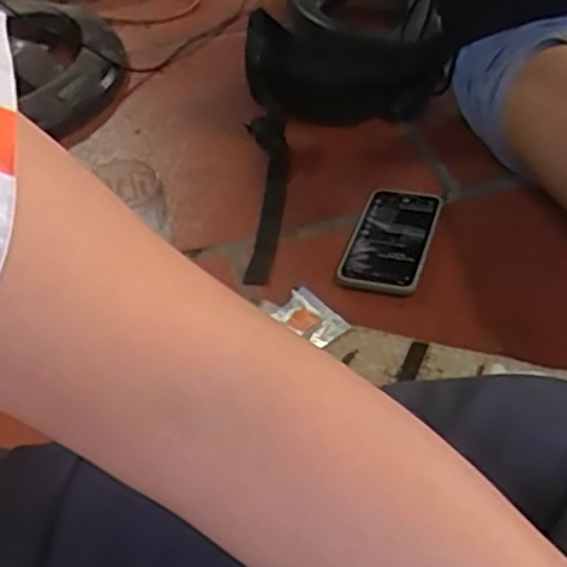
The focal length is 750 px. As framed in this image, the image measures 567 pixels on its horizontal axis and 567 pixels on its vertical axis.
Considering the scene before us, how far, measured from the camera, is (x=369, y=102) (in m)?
0.964

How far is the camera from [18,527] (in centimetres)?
30.9

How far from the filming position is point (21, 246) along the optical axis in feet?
0.653

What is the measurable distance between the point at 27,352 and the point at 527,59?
672 mm

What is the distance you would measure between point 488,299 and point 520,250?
67mm

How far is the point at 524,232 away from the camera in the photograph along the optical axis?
74.6 cm

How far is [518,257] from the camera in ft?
2.388

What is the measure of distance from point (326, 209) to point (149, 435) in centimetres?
63.3

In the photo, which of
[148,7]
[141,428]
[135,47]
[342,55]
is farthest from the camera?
[148,7]

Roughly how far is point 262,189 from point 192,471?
707 mm

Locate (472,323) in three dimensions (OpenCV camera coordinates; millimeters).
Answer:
(176, 37, 688)

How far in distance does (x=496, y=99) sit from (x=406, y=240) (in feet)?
0.554

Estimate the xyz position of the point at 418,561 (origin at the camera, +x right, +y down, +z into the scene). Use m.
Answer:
(0.042, 0.087, 0.229)

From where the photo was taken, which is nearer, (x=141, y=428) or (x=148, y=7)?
(x=141, y=428)

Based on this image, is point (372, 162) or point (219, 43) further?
point (219, 43)

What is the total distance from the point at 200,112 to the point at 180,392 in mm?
862

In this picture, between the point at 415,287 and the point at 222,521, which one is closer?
the point at 222,521

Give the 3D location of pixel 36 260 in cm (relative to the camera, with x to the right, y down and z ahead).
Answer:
(-6.4, -0.6, 20.1)

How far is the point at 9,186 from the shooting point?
0.196m

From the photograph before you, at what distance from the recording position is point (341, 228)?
2.633ft

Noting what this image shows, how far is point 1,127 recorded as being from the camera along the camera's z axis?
0.199m

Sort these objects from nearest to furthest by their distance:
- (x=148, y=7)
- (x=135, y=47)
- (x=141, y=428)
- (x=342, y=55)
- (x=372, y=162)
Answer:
(x=141, y=428), (x=372, y=162), (x=342, y=55), (x=135, y=47), (x=148, y=7)

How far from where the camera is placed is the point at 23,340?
0.203 metres
